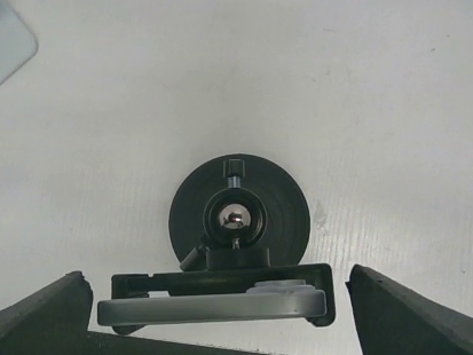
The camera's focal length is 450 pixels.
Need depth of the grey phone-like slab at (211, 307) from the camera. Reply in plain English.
From the lens, the grey phone-like slab at (211, 307) is about 14.1cm away.
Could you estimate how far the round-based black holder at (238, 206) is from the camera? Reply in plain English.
Along the camera's viewing axis, the round-based black holder at (238, 206) is 19.1cm out.
